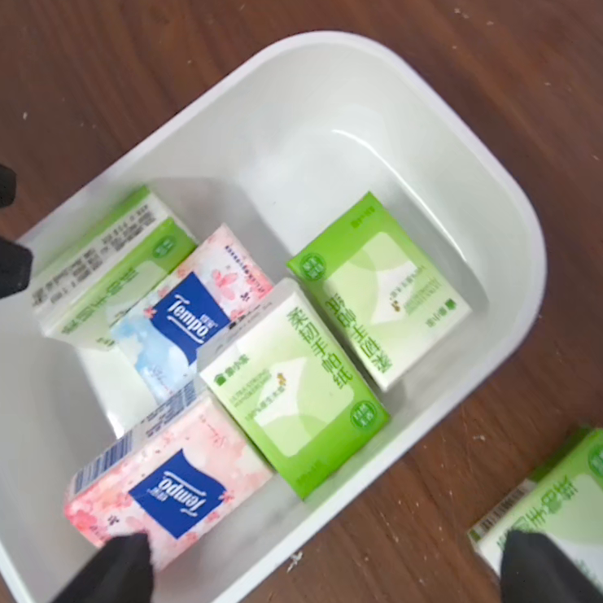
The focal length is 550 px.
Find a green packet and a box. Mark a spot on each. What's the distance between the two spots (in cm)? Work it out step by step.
Green packet: at (584, 499), depth ≈ 23.2 cm
Box: at (275, 366), depth ≈ 23.6 cm
Gap across the image ≈ 14.1 cm
Depth gap = 23.6 - 23.2 = 0.4 cm
Straight-line distance = sqrt(gap across the image^2 + depth gap^2) = sqrt(14.1^2 + 0.4^2) = 14.1 cm
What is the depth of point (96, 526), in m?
0.23
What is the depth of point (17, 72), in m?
0.35
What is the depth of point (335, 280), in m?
0.26
